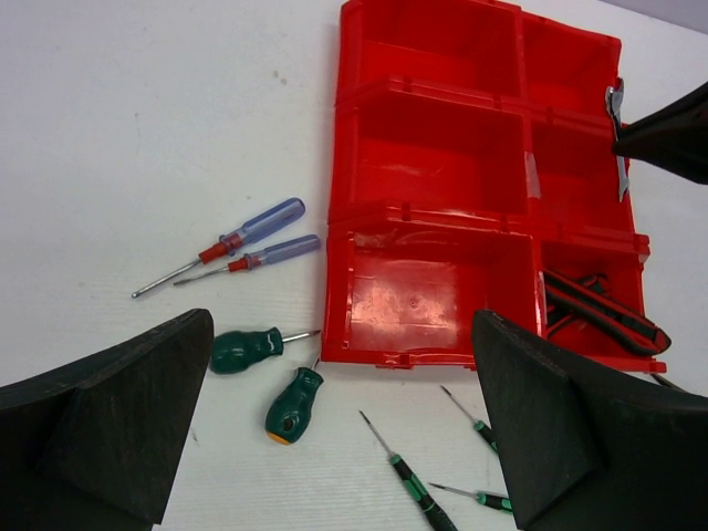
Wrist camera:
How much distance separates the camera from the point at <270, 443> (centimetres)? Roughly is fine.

Estimated at 35 cm.

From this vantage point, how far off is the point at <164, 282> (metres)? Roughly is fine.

I'd estimate 0.36 m.

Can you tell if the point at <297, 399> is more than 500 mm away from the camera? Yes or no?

No

